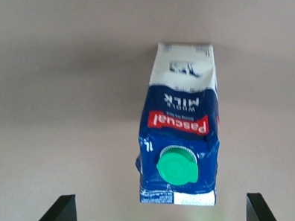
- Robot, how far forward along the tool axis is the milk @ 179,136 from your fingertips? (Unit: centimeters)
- 8.8 centimeters
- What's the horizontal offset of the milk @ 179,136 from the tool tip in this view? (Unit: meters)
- Right: 0.010 meters
